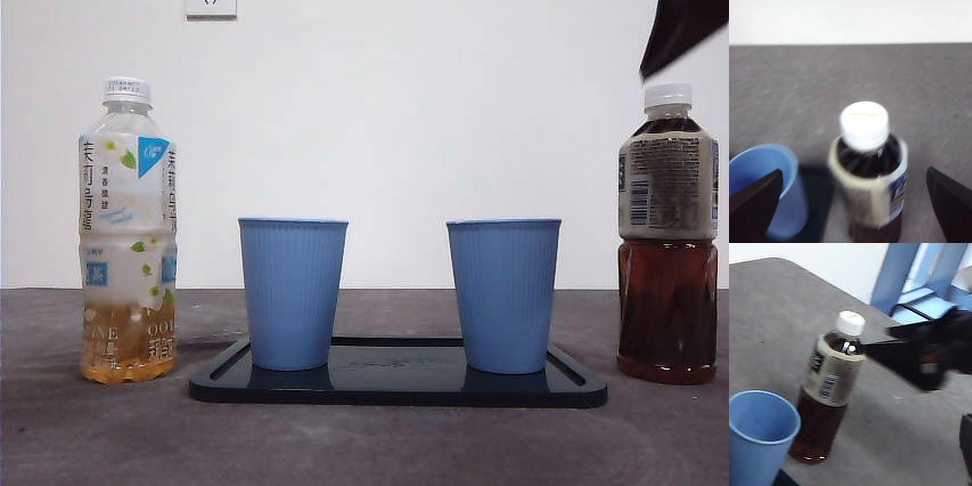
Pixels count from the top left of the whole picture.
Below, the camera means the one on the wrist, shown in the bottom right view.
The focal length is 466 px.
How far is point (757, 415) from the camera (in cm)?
55.1
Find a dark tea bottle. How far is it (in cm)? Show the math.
Location: (826, 399)
Edge pixels: (805, 379), (850, 394)
Apparent size = √((850 - 805)² + (394 - 379)²) = 47 px
Actual size ≈ 6.0 cm
Depth = focal length × actual size / apparent size = 466 × 6.0 / 47 = 59.5 cm
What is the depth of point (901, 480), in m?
0.647
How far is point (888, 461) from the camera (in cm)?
67.4
